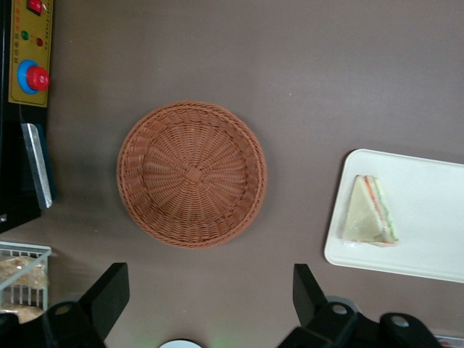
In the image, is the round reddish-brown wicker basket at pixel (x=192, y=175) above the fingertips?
Yes.
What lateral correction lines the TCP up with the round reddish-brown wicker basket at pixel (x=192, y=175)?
Something like 7.2 cm left.
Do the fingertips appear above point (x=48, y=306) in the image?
Yes.
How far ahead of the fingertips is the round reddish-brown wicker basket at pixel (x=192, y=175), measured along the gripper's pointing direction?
Close to 42.9 cm.
